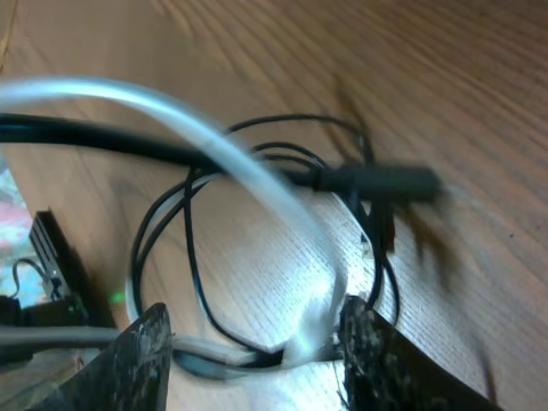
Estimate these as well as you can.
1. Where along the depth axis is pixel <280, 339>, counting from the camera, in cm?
33.5
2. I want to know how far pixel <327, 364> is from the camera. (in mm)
308
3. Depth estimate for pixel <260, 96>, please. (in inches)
13.3
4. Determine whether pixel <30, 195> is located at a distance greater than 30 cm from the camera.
Yes.
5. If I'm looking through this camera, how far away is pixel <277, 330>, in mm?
336
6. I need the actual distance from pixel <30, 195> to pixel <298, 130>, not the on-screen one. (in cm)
59.3
